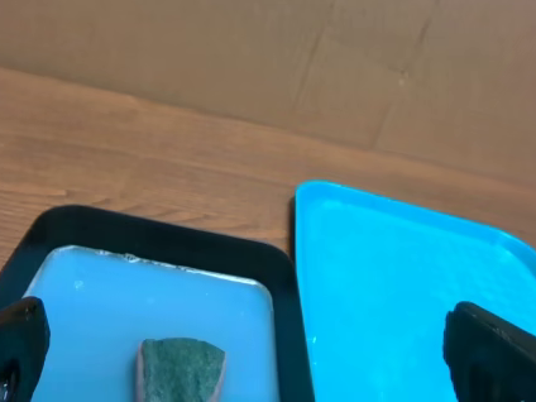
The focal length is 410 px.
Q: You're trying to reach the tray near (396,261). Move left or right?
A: Right
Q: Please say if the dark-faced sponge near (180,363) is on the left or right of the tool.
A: Left
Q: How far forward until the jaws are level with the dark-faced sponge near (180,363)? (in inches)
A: 3.6 inches
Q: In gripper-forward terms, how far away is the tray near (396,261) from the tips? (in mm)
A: 265 millimetres
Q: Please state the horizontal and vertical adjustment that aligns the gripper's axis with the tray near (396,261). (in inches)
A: 5.9 inches right / 7.4 inches down
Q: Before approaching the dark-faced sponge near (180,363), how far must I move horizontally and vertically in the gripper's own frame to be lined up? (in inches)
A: 1.5 inches left / 5.0 inches down
